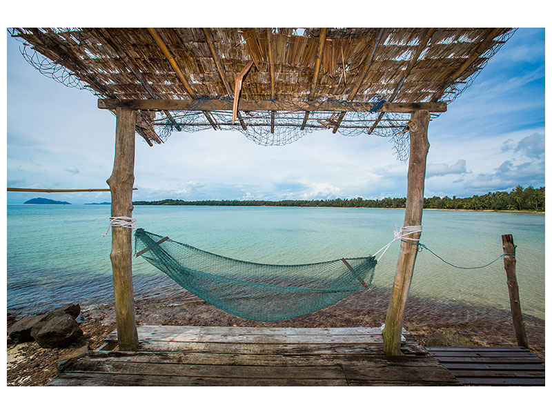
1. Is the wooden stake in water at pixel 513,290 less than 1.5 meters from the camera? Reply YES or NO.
NO.
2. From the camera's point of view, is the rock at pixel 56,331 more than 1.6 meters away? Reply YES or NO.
YES.
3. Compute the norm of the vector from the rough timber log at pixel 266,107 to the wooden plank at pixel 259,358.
2.08 meters.
